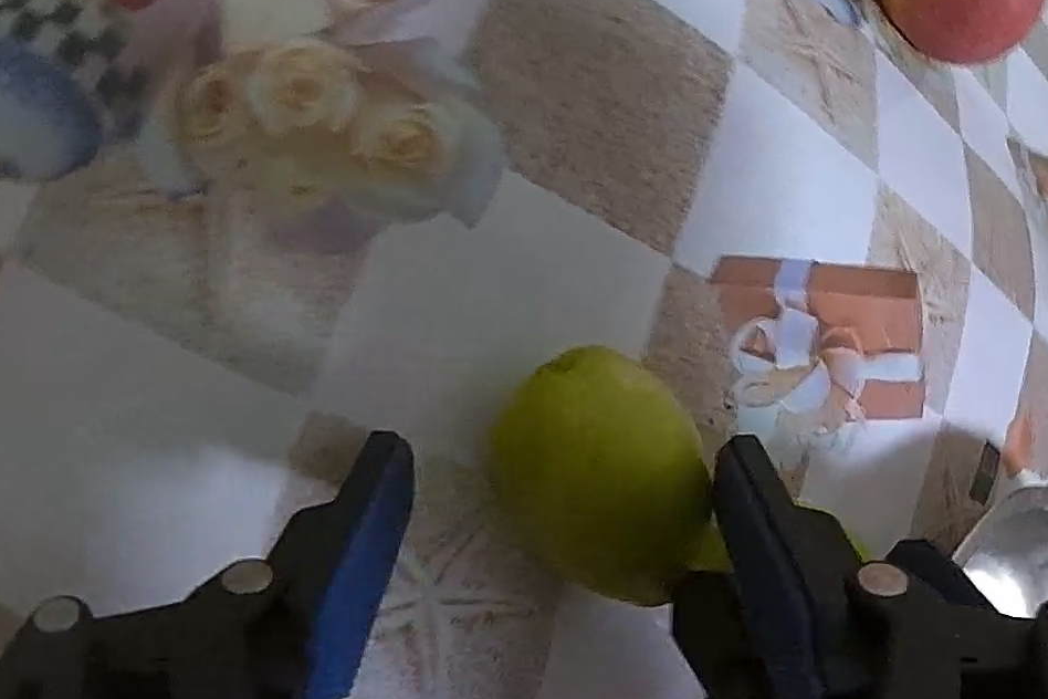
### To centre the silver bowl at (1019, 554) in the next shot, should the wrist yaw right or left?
right

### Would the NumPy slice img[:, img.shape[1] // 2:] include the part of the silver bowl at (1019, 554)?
yes

